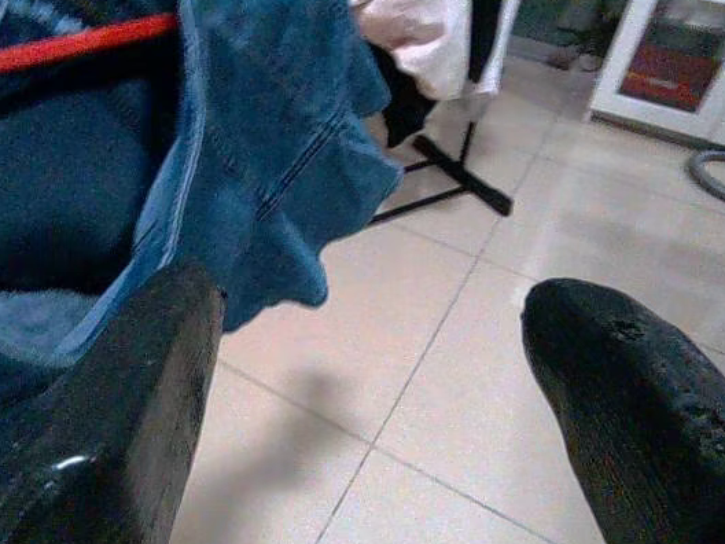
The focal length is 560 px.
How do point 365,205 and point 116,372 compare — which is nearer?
point 116,372

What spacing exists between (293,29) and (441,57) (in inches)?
30.06

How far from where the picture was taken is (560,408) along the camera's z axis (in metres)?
0.092

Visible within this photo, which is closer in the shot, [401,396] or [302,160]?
[302,160]

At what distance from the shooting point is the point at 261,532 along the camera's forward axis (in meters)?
0.848

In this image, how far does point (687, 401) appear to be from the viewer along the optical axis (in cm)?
6.5

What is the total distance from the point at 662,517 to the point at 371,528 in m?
0.868

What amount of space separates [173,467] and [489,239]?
1.276 metres

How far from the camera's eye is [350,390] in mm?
1003

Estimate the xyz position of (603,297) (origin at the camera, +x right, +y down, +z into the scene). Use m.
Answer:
(0.037, 0.004, 0.087)

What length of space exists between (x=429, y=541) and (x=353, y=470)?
15.3 centimetres

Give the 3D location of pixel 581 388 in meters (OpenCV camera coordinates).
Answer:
(0.031, 0.017, 0.083)

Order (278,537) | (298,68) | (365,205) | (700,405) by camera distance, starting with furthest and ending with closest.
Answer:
1. (278,537)
2. (365,205)
3. (298,68)
4. (700,405)

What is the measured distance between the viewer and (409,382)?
40.28 inches

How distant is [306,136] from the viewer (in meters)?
0.296

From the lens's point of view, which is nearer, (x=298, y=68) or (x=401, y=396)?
(x=298, y=68)

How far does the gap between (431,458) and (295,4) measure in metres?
0.817

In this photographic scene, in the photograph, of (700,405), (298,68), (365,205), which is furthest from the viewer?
(365,205)

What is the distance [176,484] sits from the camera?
7.4cm

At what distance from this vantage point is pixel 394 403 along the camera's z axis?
0.993 metres

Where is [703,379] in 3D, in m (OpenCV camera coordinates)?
(0.040, 0.013, 0.068)

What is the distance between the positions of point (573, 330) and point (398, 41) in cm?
99.2

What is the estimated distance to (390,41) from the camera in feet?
3.257
